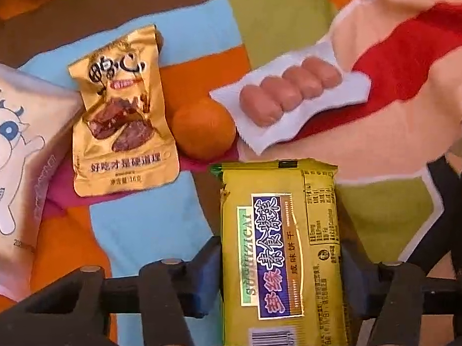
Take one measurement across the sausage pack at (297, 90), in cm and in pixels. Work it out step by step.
Actual span ≈ 7.5 cm
Endpoints: (235, 122), (342, 68)
Span in pixels = √((342 − 235)² + (122 − 68)²) = 120 px
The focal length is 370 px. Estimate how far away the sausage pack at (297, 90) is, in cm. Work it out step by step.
Distance = focal length × actual span ÷ span in pixels = 370 × 7.5 ÷ 120 = 23.1 cm
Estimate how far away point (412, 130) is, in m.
0.214
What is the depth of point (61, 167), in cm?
19.0
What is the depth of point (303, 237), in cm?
14.6
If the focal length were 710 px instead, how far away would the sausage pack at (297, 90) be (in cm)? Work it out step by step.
Distance = focal length × actual span ÷ span in pixels = 710 × 7.5 ÷ 120 = 44.4 cm
